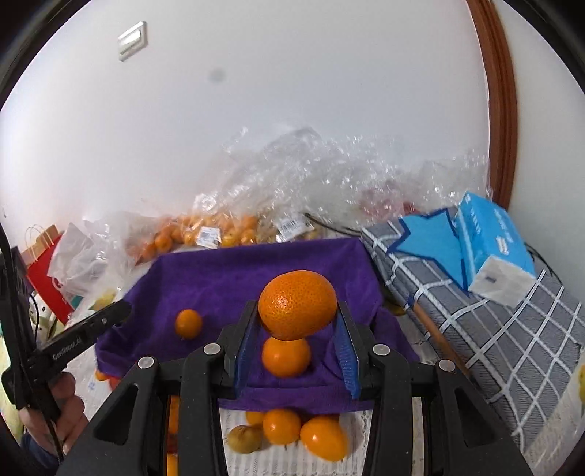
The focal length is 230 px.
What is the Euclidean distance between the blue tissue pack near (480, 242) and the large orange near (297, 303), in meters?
0.222 meters
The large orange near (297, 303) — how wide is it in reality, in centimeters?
3.9 centimeters
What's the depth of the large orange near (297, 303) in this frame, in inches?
4.0 inches
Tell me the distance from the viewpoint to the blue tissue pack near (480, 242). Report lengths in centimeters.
18.8 centimeters
